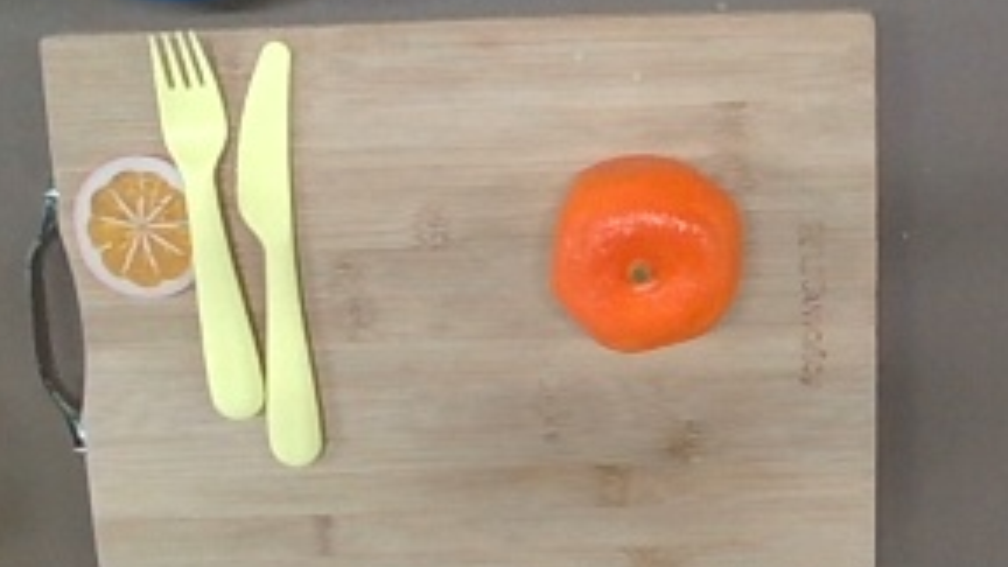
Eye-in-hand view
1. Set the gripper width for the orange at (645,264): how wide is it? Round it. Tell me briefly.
Something like 0.07 m.
